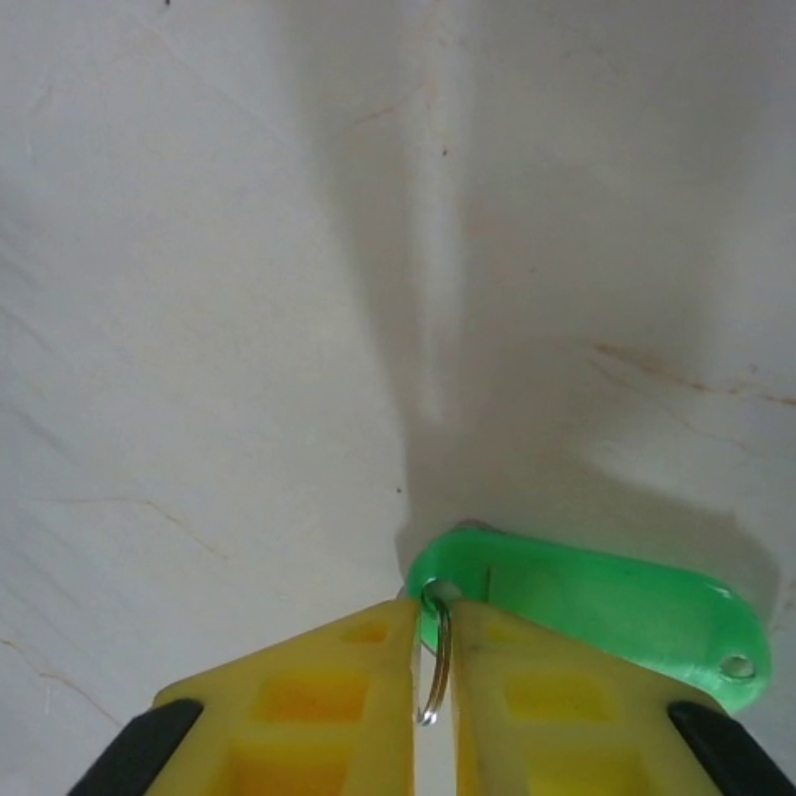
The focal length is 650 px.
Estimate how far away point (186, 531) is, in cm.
12.1
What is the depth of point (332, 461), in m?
0.10
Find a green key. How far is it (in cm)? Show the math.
Pixel: (597, 604)
Edges: (406, 579), (770, 652)
Span in pixels = √((770 - 406)² + (652 - 579)²) = 371 px
True span ≈ 5.0 cm
Distance from the camera = focal length · true span / span in pixels = 650 · 5.0 / 371 = 8.8 cm
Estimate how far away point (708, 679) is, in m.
0.08
